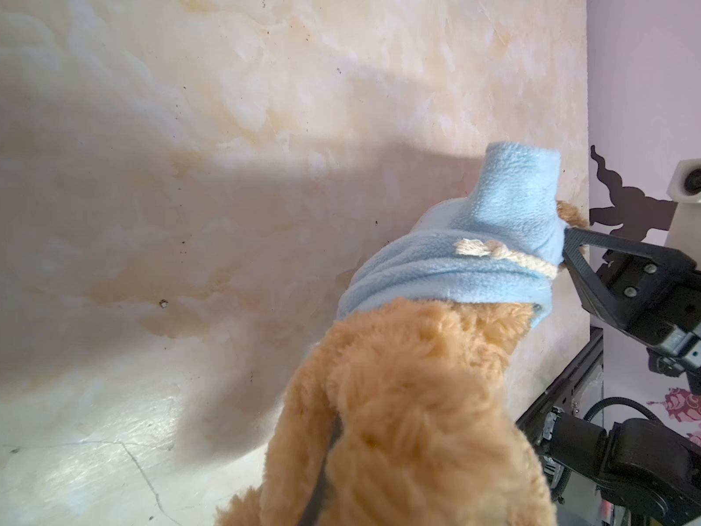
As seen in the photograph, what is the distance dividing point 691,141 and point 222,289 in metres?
0.737

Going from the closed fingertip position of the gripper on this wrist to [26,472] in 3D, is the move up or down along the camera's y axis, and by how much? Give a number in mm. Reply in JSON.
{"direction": "down", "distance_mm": 28}

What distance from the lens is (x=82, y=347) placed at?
0.418 feet

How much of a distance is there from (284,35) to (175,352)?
0.566 ft

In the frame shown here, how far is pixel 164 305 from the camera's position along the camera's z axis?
14.3cm

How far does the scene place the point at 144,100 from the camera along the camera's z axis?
0.133m

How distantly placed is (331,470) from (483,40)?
37.4 centimetres

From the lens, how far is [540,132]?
15.21 inches

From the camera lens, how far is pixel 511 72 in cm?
33.2

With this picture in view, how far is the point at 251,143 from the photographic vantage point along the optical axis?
162 mm

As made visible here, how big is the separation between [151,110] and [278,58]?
0.074 metres

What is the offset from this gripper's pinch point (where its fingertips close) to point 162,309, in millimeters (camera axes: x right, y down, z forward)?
(-92, -27, 47)

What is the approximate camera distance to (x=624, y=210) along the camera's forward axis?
1.786ft

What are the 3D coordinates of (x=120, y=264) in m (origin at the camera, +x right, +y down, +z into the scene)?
(-0.100, 0.000, 0.133)

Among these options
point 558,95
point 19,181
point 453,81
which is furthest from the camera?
point 558,95

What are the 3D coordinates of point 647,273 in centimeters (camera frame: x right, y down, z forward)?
(22.1, 0.8, 20.8)

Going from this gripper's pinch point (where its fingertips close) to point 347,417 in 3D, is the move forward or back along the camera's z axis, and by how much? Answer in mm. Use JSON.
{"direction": "back", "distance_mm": 24}

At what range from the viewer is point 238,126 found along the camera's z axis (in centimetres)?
15.7

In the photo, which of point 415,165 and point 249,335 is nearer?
point 249,335

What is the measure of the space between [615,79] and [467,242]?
674 mm

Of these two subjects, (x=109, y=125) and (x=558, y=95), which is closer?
(x=109, y=125)

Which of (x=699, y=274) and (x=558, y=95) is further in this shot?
(x=558, y=95)

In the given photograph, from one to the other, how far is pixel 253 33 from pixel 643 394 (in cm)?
84.2

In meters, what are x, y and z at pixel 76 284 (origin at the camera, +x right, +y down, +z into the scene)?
(-0.112, 0.008, 0.125)

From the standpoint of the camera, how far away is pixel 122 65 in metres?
0.128

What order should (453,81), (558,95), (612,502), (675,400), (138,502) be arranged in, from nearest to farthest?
(138,502)
(453,81)
(612,502)
(558,95)
(675,400)

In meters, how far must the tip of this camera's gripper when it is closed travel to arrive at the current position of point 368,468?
0.034
